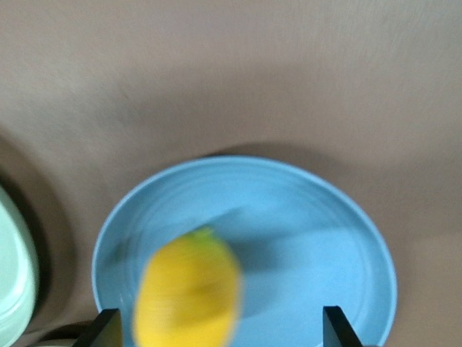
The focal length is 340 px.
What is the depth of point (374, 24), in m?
0.180
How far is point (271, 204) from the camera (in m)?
0.212
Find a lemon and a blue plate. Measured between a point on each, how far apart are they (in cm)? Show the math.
Lemon: at (187, 303), depth ~ 18.2 cm
Blue plate: at (314, 266), depth ~ 22.3 cm
Difference across the image ~ 7.7 cm
Depth difference = 22.3 - 18.2 = 4.1 cm
Distance = sqrt(difference across the image**2 + depth difference**2) = sqrt(7.7**2 + 4.1**2) = 8.7 cm
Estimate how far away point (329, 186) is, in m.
0.191
